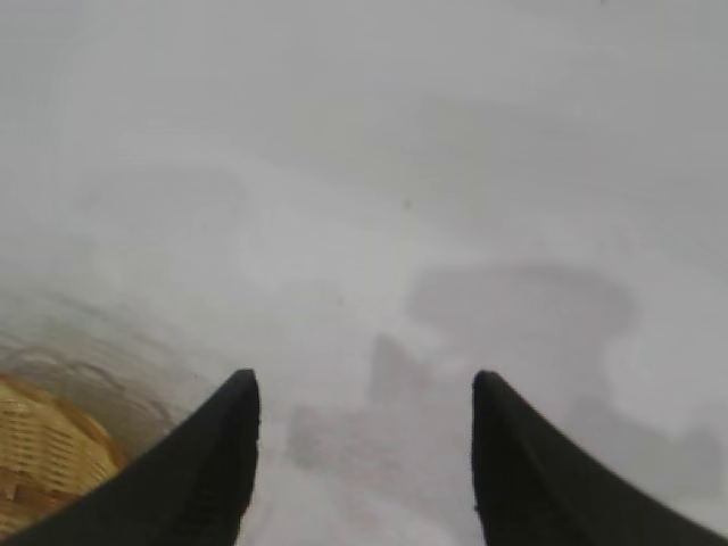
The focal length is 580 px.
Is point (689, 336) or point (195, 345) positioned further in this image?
point (195, 345)

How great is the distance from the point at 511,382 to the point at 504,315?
0.029 meters

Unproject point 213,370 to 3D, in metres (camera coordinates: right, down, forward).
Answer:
(-0.075, 0.053, 0.285)

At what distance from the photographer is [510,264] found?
0.846 ft

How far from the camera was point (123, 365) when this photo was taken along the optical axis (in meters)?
0.297

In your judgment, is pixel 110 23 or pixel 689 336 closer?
pixel 689 336

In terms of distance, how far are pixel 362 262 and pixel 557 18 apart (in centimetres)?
14.5

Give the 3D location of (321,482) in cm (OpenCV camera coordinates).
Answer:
(-2.1, 10.0, 26.3)

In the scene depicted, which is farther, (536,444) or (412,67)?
(412,67)

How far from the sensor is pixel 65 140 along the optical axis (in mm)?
331

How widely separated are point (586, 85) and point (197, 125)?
19.5cm

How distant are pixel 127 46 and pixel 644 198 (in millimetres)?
283

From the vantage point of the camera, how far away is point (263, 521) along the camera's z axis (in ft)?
0.874

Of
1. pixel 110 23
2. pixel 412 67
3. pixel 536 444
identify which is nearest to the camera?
pixel 536 444

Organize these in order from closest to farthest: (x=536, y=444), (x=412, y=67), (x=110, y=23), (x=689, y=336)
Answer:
(x=536, y=444)
(x=689, y=336)
(x=412, y=67)
(x=110, y=23)

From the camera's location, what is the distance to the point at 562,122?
0.863 ft

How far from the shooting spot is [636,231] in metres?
0.247

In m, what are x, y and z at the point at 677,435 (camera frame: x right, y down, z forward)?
(0.121, 0.068, 0.231)

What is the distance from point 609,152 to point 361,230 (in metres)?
0.115

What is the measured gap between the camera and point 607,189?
25.3cm

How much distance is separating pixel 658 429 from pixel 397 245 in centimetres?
13.1

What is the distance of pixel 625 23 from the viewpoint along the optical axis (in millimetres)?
264

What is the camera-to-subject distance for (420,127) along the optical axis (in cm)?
28.0
